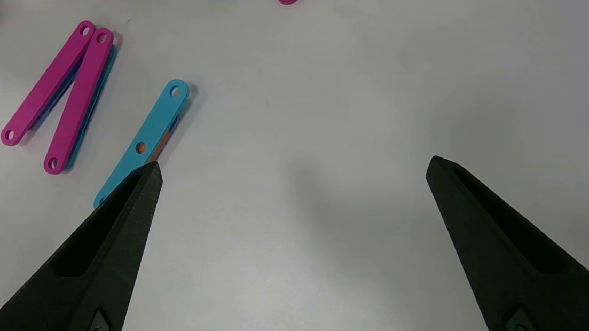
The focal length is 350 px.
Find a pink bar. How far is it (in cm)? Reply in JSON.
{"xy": [97, 54], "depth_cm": 28.7}
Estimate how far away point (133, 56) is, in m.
0.29
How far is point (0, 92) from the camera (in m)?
0.33
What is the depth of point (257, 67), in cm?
26.1
